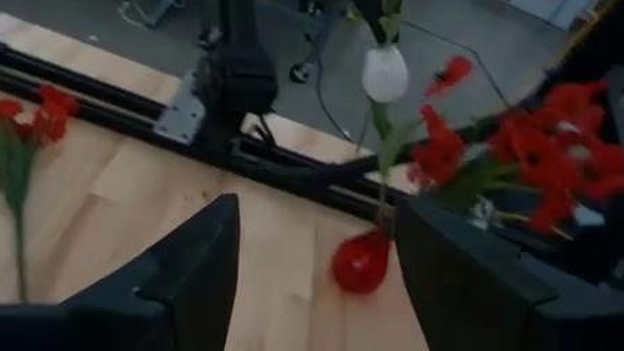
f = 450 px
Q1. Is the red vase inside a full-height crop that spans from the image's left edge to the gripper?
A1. no

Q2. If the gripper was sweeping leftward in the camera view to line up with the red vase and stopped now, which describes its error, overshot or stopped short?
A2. overshot

